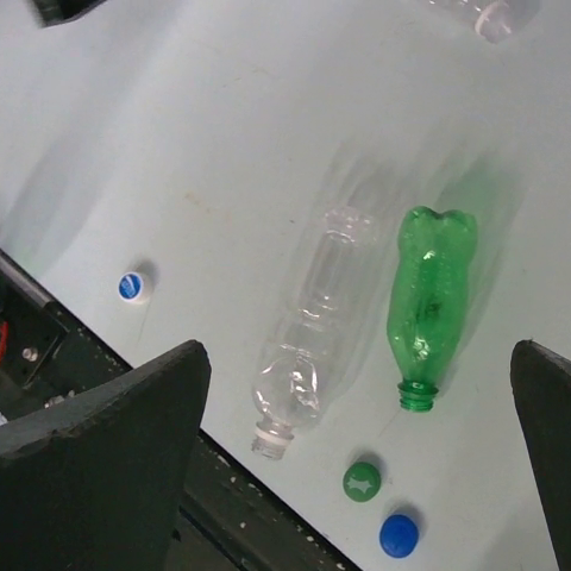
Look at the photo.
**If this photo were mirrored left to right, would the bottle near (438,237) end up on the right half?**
no

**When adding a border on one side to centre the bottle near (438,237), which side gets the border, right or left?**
right

